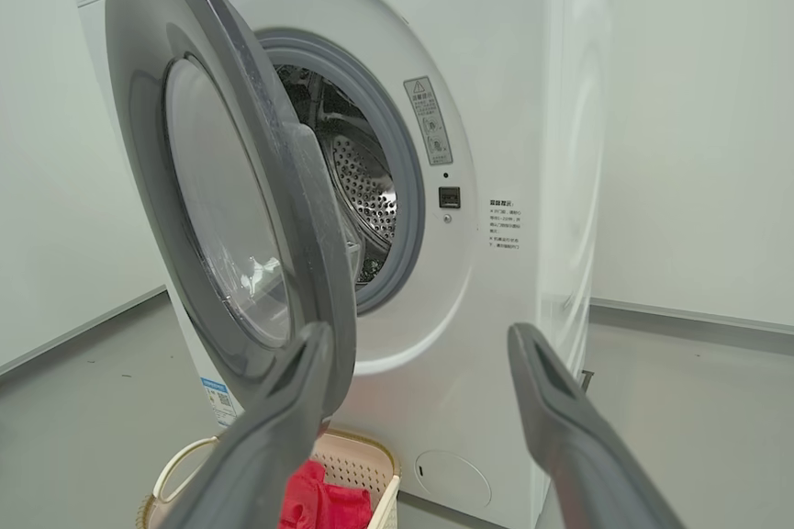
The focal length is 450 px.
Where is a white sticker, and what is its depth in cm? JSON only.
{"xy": [506, 234], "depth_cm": 40.1}
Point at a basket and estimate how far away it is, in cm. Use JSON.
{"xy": [363, 467], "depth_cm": 59.3}
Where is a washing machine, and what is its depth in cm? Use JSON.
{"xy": [363, 101], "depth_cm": 40.8}
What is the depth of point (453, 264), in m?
0.454
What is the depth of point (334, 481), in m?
0.628
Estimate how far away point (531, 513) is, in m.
0.552
